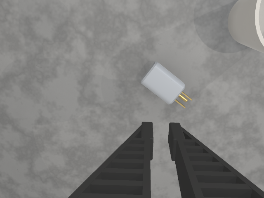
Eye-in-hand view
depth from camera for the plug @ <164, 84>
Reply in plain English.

The camera is separated from the plug @ <164, 84> by 9.9 inches.

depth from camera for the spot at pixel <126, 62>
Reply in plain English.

The camera is separated from the spot at pixel <126, 62> by 10.9 inches.

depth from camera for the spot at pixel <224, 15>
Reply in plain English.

The camera is separated from the spot at pixel <224, 15> by 9.9 inches.

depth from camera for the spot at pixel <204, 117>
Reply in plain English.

The camera is separated from the spot at pixel <204, 117> by 11.3 inches.

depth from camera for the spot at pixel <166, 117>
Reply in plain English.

The camera is separated from the spot at pixel <166, 117> by 11.5 inches.

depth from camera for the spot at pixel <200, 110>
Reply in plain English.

The camera is separated from the spot at pixel <200, 110> by 11.2 inches.

